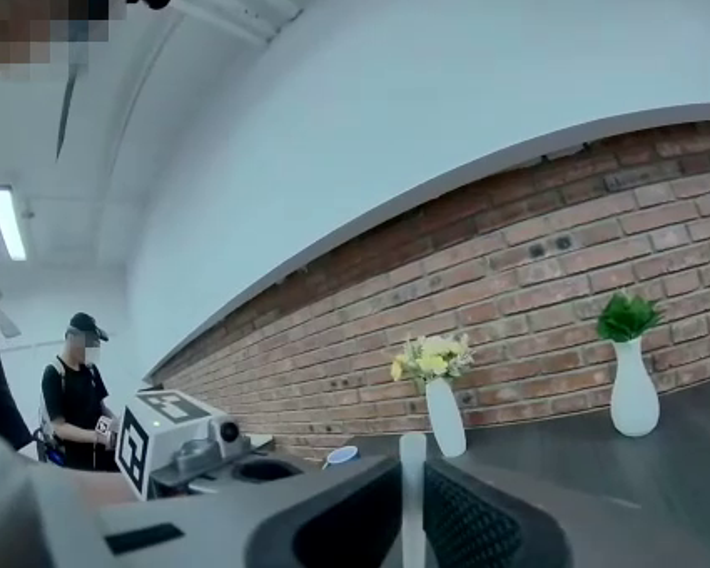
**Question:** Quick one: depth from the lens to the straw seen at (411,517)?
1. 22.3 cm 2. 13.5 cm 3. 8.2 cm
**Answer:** 3

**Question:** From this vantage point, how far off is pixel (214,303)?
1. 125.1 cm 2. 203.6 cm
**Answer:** 1

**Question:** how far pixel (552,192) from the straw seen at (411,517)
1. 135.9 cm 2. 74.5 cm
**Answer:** 2

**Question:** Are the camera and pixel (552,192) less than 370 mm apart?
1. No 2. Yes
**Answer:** 1

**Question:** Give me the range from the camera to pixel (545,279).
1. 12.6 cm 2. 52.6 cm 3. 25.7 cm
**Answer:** 2

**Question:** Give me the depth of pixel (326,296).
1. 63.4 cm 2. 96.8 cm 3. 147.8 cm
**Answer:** 2

